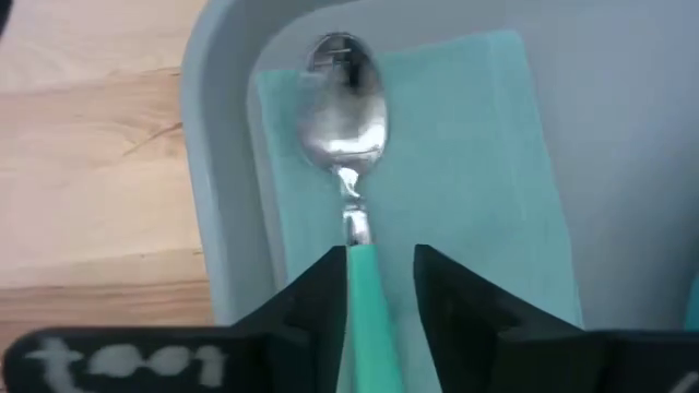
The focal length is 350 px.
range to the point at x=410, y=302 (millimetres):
144
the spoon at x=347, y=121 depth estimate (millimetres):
141
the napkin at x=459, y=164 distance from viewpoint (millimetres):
154
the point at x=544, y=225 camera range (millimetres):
154
